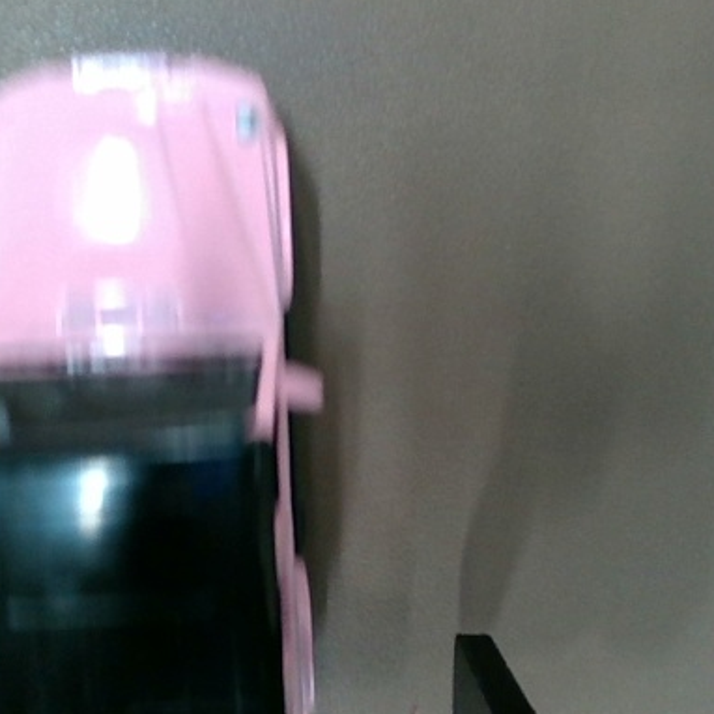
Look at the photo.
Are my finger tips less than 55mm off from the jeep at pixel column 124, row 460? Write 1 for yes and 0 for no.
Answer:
0
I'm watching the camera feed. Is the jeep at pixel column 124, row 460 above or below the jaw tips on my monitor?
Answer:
above
